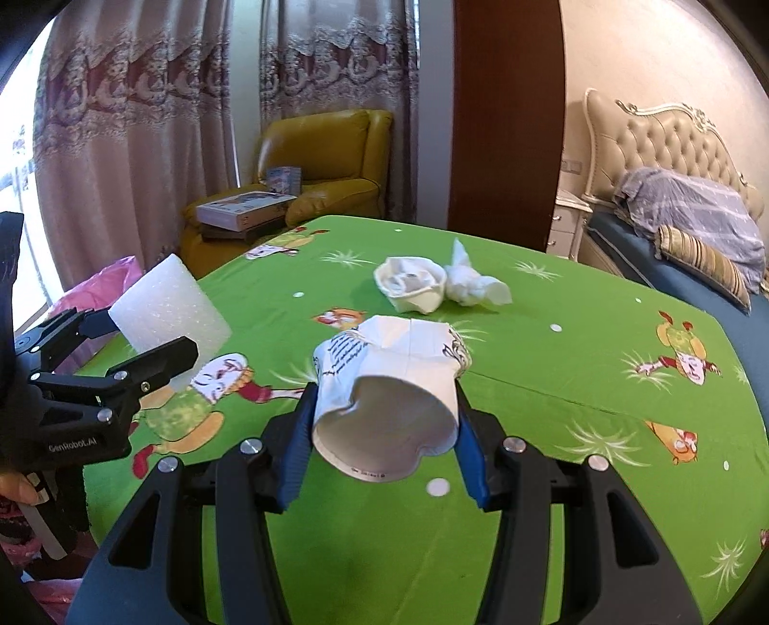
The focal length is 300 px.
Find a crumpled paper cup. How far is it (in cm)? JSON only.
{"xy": [389, 398], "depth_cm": 8.9}
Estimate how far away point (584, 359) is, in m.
0.22
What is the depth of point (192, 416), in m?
0.18
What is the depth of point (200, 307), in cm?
13.8
